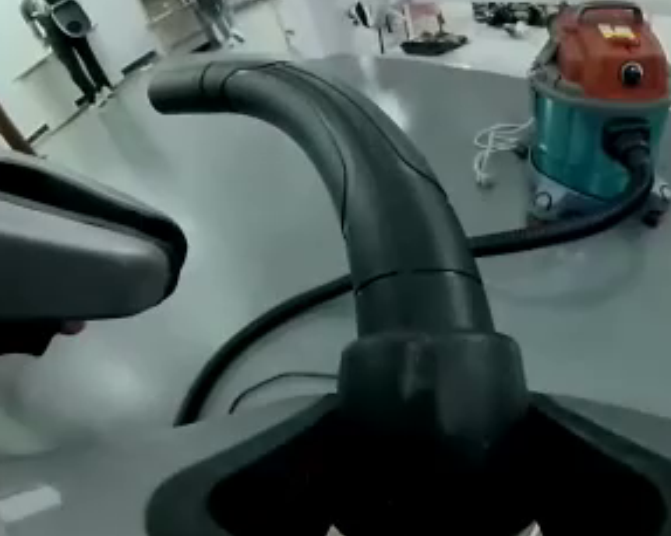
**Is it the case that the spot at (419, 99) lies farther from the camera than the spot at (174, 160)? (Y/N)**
N.

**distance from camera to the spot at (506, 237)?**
About 522 mm.

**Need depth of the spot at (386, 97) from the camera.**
About 1342 mm.

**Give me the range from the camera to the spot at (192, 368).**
About 873 mm.

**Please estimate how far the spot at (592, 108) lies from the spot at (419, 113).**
About 794 mm.

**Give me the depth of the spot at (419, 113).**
About 1188 mm.

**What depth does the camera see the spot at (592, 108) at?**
About 464 mm.

